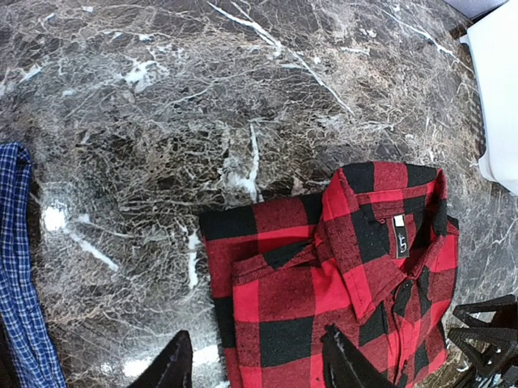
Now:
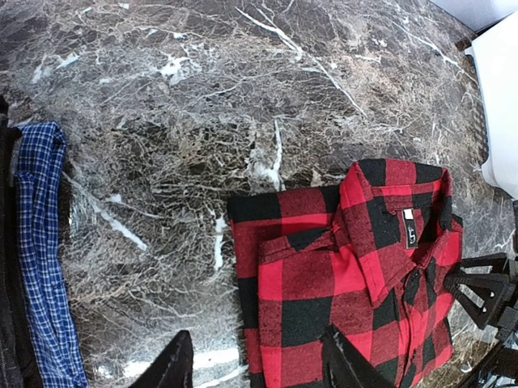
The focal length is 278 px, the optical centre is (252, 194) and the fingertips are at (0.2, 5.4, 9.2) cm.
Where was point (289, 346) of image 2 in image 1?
[269, 366]
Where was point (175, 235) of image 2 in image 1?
[146, 254]
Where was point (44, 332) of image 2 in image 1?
[23, 356]
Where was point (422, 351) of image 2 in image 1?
[413, 360]
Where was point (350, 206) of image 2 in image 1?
[333, 218]
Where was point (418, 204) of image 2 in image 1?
[410, 208]
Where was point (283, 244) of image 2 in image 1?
[259, 263]
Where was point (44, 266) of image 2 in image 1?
[17, 292]
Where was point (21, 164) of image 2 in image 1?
out of view
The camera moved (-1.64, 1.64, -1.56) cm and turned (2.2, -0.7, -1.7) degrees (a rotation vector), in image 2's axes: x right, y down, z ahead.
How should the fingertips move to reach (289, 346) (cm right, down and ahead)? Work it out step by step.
In image 1: (269, 366)
Lens distortion: too large to triangulate
Depth ~ 17.8 cm
Right of the camera ~ 2.7 cm
Down from the camera ~ 10.9 cm
From the fingertips = (right, down, depth) - fingertips = (2.7, 10.9, 17.8) - (0.2, 5.4, 9.2) = (2.5, 5.5, 8.6) cm
Between the fingers? no
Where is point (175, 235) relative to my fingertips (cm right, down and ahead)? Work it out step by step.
In image 1: (146, 254)
Lens distortion: too large to triangulate
Depth ~ 19.2 cm
Right of the camera ~ -5.5 cm
Down from the camera ~ 2.9 cm
From the fingertips = (right, down, depth) - fingertips = (-5.5, 2.9, 19.2) - (0.2, 5.4, 9.2) = (-5.7, -2.5, 10.0) cm
Between the fingers? no
